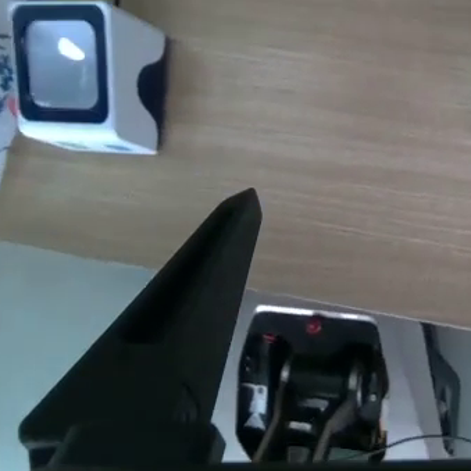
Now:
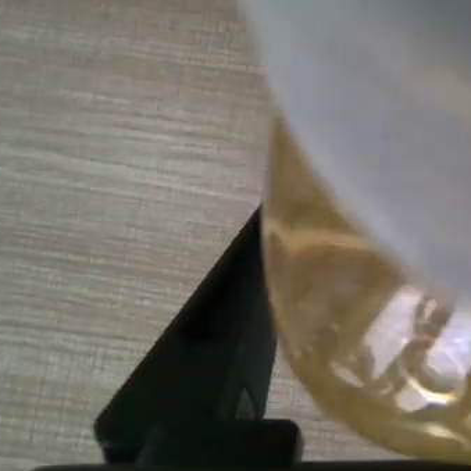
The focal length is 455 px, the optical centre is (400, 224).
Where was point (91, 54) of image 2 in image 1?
[282, 14]
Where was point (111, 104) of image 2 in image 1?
[294, 38]
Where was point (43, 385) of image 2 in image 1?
[275, 170]
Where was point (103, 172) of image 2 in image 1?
[292, 72]
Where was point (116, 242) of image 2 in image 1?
[300, 105]
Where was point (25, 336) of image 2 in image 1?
[266, 149]
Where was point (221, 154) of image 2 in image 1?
[346, 59]
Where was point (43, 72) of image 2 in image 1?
[262, 25]
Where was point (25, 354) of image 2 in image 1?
[266, 157]
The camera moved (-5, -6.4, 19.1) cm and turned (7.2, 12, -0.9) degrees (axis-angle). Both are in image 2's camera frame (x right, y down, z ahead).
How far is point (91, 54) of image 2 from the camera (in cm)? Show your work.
Same point in image 1: (282, 14)
Lens distortion: too large to triangulate
Estimated depth ~ 19.2 cm
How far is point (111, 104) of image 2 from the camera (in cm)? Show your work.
Same point in image 1: (294, 38)
Lens distortion: small
Corrected for the turn = (294, 38) rotated by (-7.2, -12, 0.9) degrees = (197, 89)
Shift in x = 197 - 111 = 86 px
Pixels from centre = 197 - 400 = -203 px
Depth = (focal length * move right - pixels from centre * move ahead) / shift = (455 * (-5) - (-203) * 19.1) / 86 = (-2275 - (-3877.3)) / 86 = 1602.3 / 86 = 18.6 cm
